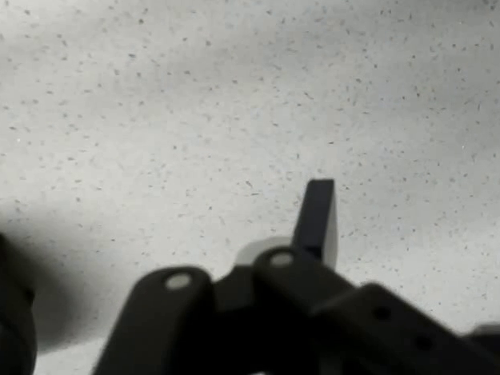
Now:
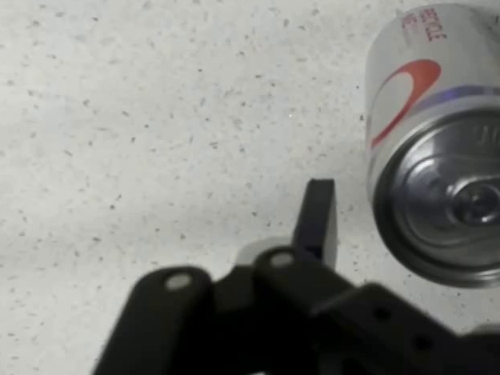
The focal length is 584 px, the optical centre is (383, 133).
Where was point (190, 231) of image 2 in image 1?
[214, 37]
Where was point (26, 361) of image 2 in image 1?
[88, 182]
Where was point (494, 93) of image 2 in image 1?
out of view
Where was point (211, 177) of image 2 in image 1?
out of view
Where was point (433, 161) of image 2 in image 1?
out of view
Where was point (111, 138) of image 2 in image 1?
out of view
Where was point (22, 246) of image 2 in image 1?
[66, 71]
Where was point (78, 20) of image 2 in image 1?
out of view
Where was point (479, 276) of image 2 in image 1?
out of view
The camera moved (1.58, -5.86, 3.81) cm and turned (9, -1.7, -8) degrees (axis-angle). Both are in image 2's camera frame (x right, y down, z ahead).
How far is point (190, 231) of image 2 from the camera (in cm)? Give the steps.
Match in image 1: (214, 37)
Lens distortion: small
Without the rotation = (214, 37) rotated by (-9, 1.7, 8) degrees = (243, 109)
Shift in y = 109 − 231 = -122 px
Pixels from centre = 109 − 133 = -24 px
Depth = (focal length × move down − pixels from centre × move ahead) / shift = (584 × (-5.86) − (-24) × 3.81) / (-122) = (-3422.24 − (-91.44)) / (-122) = -3330.8 / (-122) = 27.3 cm
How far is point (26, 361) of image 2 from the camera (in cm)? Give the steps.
Match in image 1: (88, 182)
Lens distortion: small
Without the rotation = (88, 182) rotated by (-9, 1.7, 8) degrees = (93, 234)
Shift in y = 234 − 361 = -127 px
Pixels from centre = 234 − 133 = 101 px
Depth = (focal length × move down − pixels from centre × move ahead) / shift = (584 × (-5.86) − 101 × 3.81) / (-127) = (-3422.24 − 384.81) / (-127) = -3807.05 / (-127) = 30.0 cm
